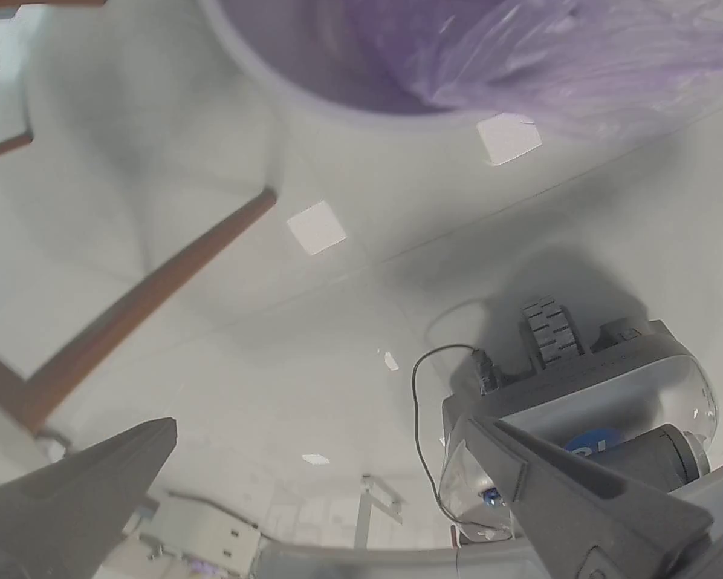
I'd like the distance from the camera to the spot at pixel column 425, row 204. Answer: 16.4 in or so.
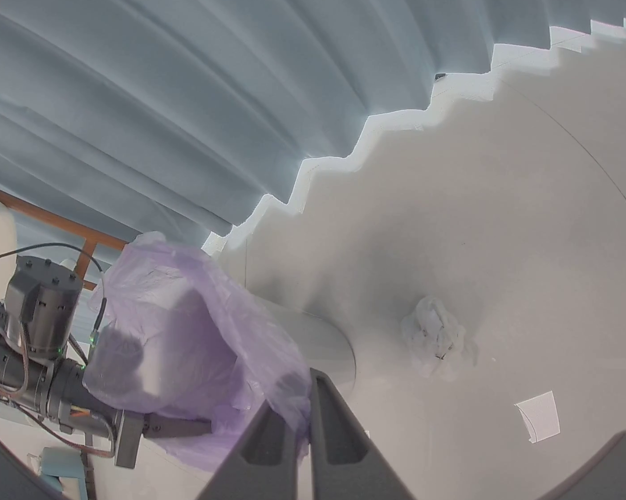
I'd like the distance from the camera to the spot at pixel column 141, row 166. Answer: 18.2 in or so.
